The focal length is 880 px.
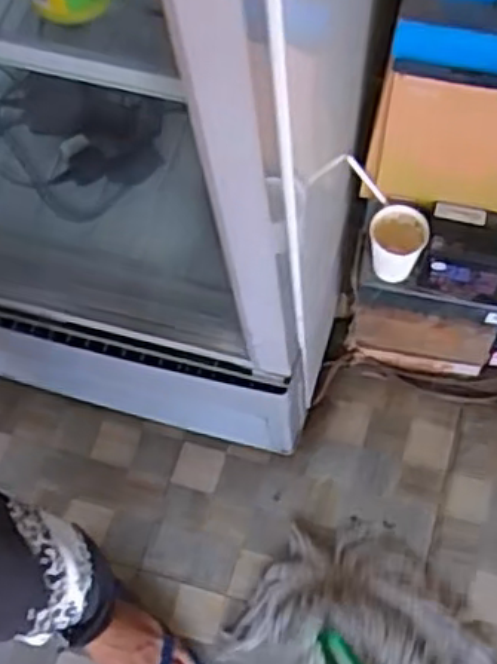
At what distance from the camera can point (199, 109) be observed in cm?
58.3

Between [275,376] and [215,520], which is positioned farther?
[215,520]

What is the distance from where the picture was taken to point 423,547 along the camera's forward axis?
1.255 metres

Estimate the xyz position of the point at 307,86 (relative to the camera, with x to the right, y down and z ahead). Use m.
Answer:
(0.064, -0.264, 0.944)

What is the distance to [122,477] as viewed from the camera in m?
1.329

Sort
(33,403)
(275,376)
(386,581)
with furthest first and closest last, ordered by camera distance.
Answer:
(33,403), (386,581), (275,376)

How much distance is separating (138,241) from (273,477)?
41.1 centimetres

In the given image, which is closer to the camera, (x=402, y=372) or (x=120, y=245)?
(x=120, y=245)

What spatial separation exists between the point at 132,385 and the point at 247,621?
1.203 ft

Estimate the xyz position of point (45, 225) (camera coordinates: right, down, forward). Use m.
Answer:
(-0.259, -0.137, 1.141)

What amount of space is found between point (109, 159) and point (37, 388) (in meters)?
0.417

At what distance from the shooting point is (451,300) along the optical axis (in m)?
1.122

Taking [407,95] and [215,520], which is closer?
[407,95]

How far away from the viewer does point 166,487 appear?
4.322 ft

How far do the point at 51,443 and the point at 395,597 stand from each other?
0.559 metres

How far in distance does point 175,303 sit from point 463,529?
1.820 feet

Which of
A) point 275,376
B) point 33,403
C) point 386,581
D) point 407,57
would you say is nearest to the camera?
point 407,57

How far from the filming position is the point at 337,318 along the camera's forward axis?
1367mm

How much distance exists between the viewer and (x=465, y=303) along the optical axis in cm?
111.9

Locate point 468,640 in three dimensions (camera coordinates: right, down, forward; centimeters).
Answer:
(30.0, 42.2, 118.9)

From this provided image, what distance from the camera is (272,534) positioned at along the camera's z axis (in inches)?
49.97

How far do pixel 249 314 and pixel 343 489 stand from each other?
1.626ft

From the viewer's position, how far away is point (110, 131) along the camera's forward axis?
111.8cm
